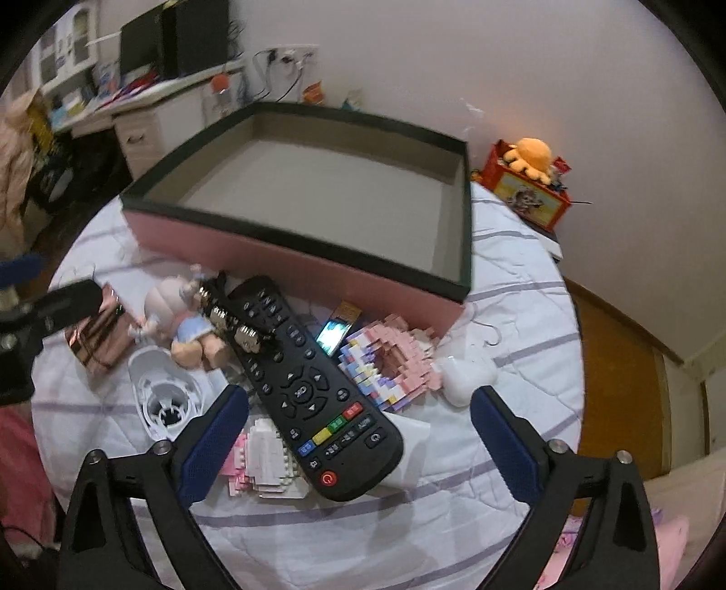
1. How far away from the viewer does the small doll sit?
147 mm.
2. camera to the surface at (556,405) distance pls
170 mm.
3. From this vantage point, how far off is the black remote?
126 mm.
4. What's the depth to the surface at (211,92)?
723 mm.
5. Distance of the orange plush from the lens?
701 mm.
